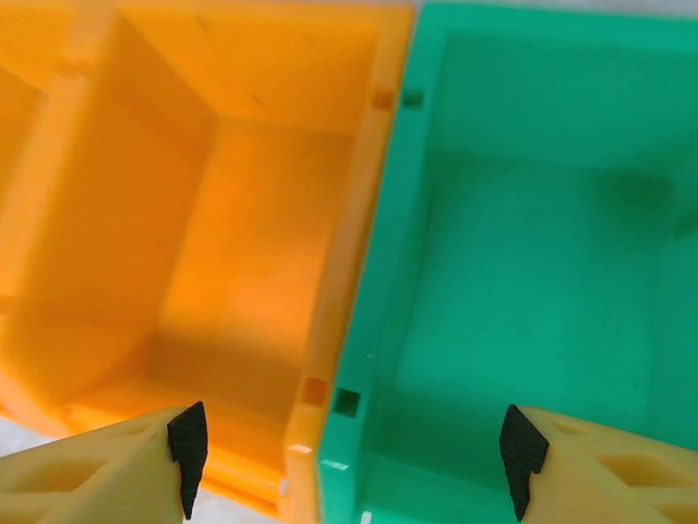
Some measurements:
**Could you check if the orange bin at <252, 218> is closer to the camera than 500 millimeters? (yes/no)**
yes

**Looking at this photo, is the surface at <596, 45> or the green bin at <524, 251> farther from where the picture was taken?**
Given the surface at <596, 45> and the green bin at <524, 251>, the farther one from the lens is the green bin at <524, 251>.

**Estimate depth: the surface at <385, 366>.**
The camera is separated from the surface at <385, 366> by 136 millimeters.

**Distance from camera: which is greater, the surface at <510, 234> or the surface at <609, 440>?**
Given the surface at <510, 234> and the surface at <609, 440>, the farther one from the lens is the surface at <510, 234>.

